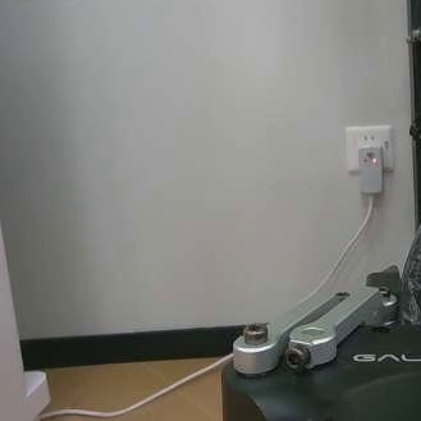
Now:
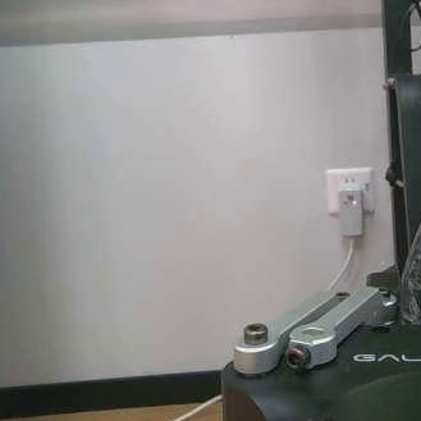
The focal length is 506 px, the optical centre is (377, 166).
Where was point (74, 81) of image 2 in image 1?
[91, 35]
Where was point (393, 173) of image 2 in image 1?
[417, 127]
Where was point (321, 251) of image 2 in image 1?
[341, 209]
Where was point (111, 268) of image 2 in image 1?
[132, 224]
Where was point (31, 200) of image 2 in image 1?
[50, 155]
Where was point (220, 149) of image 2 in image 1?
[239, 105]
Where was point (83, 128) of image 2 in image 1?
[101, 83]
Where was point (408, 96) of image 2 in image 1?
out of view
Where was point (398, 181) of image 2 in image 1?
out of view
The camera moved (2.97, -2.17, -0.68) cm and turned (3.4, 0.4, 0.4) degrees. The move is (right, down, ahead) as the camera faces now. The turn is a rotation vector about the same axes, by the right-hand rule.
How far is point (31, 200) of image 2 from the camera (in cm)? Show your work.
Same point in image 1: (50, 155)
Lens distortion: small
Corrected for the turn = (50, 155) rotated by (-3.4, -0.4, -0.4) degrees = (45, 187)
Parallax in x = 45 - 31 = 14 px
Pixels from centre = 45 - 377 = -332 px
Depth = (focal length * move right - pixels from centre * move ahead) / parallax = (506 * 2.97 - (-332) * (-0.68)) / 14 = (1502.82 - 225.76) / 14 = 1277.06 / 14 = 91.2 cm
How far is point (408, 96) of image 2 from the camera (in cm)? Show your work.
Same point in image 1: out of view, so can't triangulate
Depth ~ 68.7 cm
